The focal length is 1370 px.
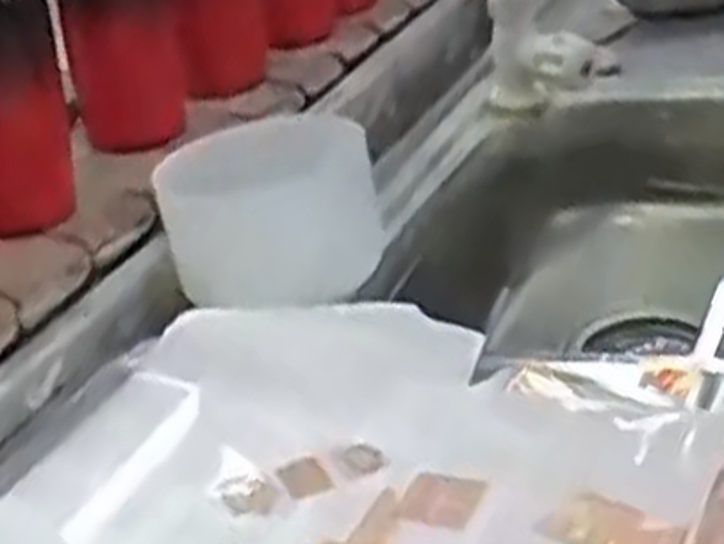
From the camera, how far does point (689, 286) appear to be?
1.086m

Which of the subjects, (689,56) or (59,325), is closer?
(59,325)

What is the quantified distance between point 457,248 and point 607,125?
17.3cm

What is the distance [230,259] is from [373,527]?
25.3 cm

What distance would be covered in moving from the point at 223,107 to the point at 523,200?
254mm

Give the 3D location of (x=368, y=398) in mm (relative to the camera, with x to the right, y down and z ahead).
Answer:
(3, 63, 678)

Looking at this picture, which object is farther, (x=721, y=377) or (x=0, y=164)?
(x=0, y=164)

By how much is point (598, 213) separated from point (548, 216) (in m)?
0.045

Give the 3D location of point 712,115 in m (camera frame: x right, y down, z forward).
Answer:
(0.271, -0.121, 1.074)

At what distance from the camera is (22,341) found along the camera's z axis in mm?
750

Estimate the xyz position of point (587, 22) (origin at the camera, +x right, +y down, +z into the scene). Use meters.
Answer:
(0.234, -0.259, 1.436)

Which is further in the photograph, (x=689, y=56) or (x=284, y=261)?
(x=689, y=56)

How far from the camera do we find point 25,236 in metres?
0.873

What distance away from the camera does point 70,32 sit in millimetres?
1021

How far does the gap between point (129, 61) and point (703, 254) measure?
1.489 feet

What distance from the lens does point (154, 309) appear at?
79.2 centimetres

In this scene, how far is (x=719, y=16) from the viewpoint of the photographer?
4.625ft

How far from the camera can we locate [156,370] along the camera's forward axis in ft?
2.371

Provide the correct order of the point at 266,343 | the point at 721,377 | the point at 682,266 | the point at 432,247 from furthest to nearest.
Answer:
the point at 432,247 > the point at 682,266 > the point at 266,343 > the point at 721,377

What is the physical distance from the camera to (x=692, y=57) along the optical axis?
142.7 cm

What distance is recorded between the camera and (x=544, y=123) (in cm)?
108.6

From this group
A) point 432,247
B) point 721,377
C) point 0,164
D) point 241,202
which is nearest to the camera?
point 721,377

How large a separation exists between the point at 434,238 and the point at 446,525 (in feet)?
2.024
